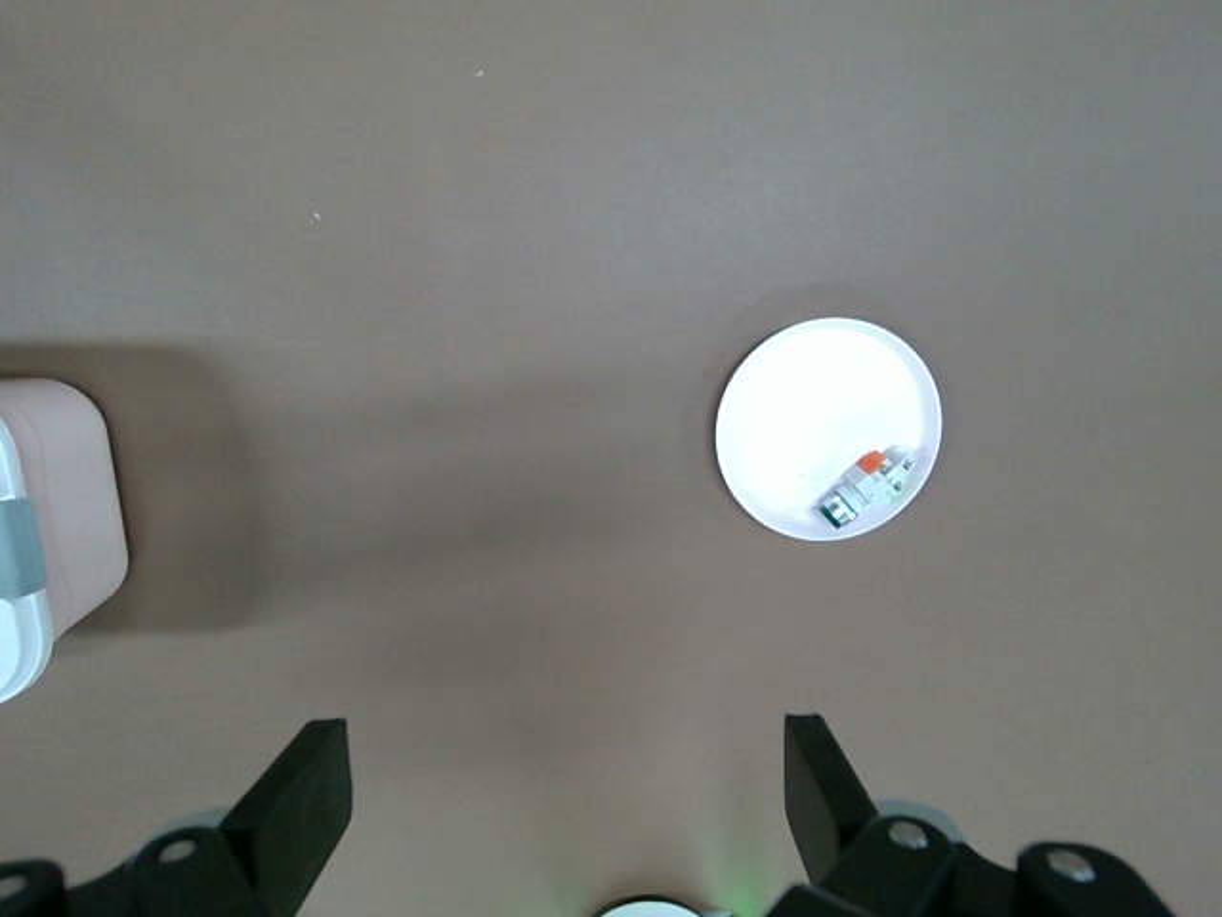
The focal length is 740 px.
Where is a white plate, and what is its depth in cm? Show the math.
Pixel: (833, 390)
Endpoints: (716, 428), (940, 428)
Apparent span = 940 − 716 = 224 px
Real span ≈ 18.4 cm
Depth = focal length × real span ÷ apparent span = 740 × 18.4 ÷ 224 = 60.8 cm
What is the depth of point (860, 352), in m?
0.60
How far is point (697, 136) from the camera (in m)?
0.56
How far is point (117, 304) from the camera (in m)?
0.59
